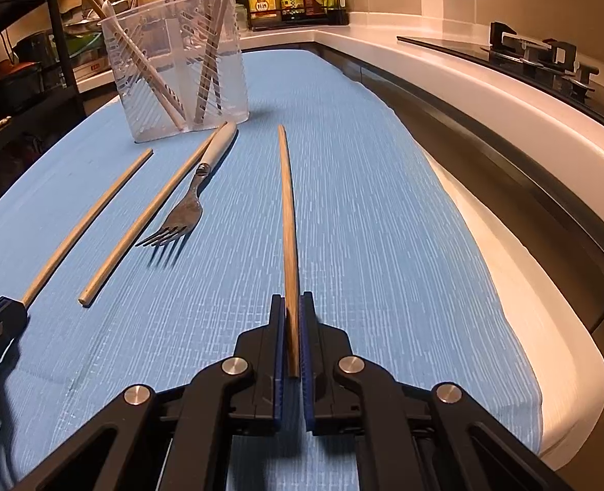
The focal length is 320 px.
nearer of the spot at x=419, y=353 and the spot at x=50, y=42 = the spot at x=419, y=353
the spot at x=524, y=309 depth value = 12.0 cm
the spot at x=524, y=309 → the spot at x=503, y=35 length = 56.1 cm
the spot at x=503, y=35 z-depth = 39.2 cm
Euclidean the spot at x=211, y=386–the spot at x=525, y=130 = 25.7 cm
